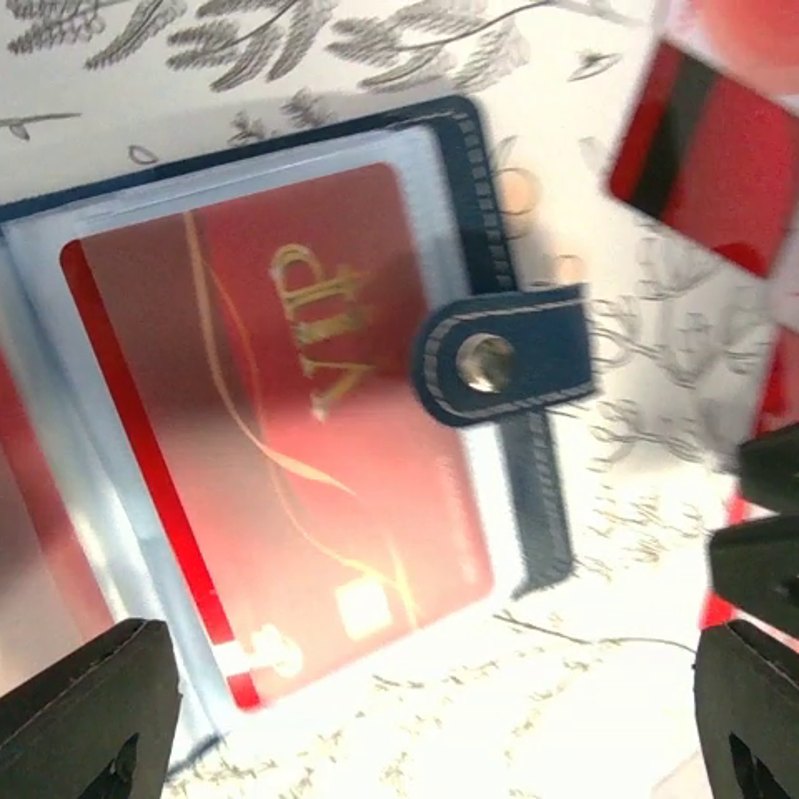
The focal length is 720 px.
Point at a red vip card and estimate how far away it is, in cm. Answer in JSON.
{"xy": [253, 303], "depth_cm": 11.5}
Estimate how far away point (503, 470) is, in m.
0.141
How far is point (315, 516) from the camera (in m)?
0.126
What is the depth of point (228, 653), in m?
0.125
